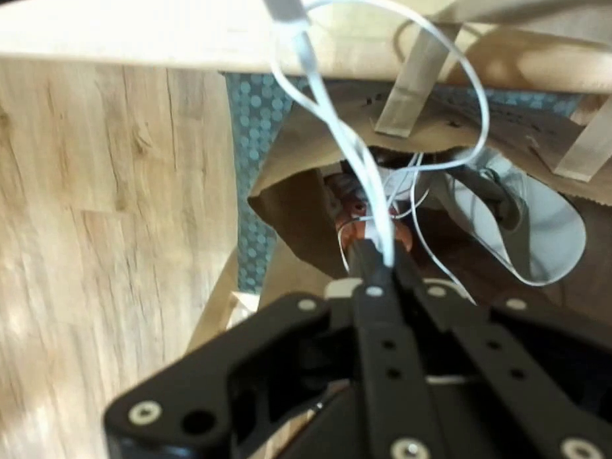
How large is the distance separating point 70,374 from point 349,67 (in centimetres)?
156.8

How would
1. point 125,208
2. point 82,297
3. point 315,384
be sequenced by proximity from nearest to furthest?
1. point 315,384
2. point 125,208
3. point 82,297

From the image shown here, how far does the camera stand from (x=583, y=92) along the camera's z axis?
293 millimetres

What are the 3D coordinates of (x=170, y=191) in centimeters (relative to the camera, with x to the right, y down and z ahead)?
(-34.8, -9.7, 123.6)

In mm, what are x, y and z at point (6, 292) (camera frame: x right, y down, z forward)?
(-893, 187, 1421)

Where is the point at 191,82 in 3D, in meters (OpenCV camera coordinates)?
(-0.264, -0.339, 1.111)

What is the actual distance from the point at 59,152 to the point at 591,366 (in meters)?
1.332

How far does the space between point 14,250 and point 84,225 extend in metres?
0.242

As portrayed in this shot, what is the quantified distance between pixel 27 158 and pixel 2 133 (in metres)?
0.082

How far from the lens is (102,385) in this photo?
1.545m

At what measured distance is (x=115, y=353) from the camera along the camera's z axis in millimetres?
1481

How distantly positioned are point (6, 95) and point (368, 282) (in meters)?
1.324

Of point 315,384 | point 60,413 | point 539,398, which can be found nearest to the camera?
point 539,398

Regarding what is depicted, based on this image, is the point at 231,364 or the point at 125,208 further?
the point at 125,208

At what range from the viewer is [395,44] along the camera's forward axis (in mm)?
287

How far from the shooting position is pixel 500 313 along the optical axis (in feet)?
0.399

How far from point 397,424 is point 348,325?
0.048 meters

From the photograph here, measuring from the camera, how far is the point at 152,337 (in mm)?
1442

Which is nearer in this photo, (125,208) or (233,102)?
(233,102)

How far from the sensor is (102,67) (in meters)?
1.122

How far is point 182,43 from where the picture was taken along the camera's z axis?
30.4 centimetres

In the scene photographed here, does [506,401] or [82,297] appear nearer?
[506,401]

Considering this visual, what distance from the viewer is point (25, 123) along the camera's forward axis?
1.197 metres
